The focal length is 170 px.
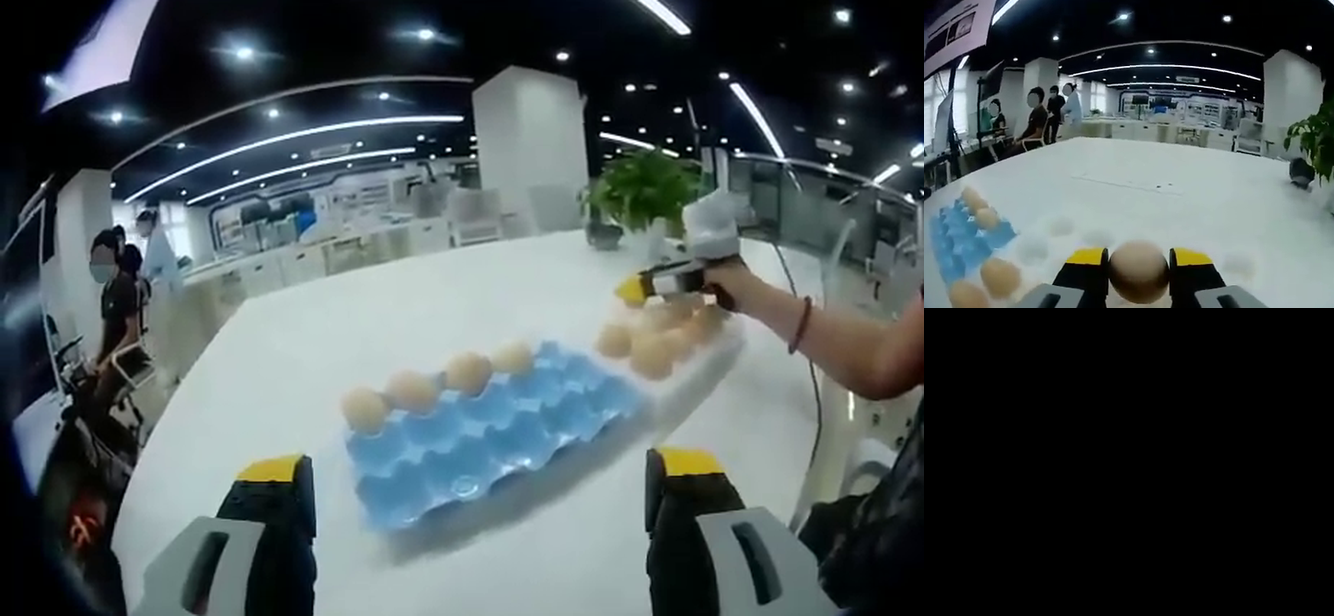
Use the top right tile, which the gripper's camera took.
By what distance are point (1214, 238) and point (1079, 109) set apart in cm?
308.6

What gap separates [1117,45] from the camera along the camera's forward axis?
3626 millimetres

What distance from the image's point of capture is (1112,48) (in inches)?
153.21

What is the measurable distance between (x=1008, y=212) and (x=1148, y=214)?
272 millimetres

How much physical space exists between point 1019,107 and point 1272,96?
6.506 metres

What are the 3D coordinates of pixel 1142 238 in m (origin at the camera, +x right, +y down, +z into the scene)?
(0.018, 0.116, 0.207)

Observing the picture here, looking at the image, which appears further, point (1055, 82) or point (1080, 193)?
point (1055, 82)

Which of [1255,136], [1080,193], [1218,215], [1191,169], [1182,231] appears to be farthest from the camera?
[1255,136]

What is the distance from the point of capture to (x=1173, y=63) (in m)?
4.414

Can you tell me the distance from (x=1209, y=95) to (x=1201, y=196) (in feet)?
19.012

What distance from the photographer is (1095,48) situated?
148.26 inches

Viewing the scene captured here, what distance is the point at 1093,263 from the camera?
0.245 ft

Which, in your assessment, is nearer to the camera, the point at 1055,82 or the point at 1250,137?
the point at 1250,137

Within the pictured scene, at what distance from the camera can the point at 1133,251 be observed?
8.8 centimetres

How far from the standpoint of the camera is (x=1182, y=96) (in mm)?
5293

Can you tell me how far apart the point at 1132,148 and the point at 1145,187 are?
1.346 ft

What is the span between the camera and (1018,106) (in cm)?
409.1

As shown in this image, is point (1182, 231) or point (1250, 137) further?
point (1250, 137)

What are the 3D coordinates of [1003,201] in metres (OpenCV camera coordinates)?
(-0.286, 0.096, 0.281)

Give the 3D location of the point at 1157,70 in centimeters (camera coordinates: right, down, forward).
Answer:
(93.2, -290.2, 513.0)

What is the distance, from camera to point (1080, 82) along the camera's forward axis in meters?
5.698

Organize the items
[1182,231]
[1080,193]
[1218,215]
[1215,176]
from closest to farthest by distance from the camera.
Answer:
[1182,231], [1218,215], [1080,193], [1215,176]

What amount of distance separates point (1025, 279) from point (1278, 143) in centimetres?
319.2
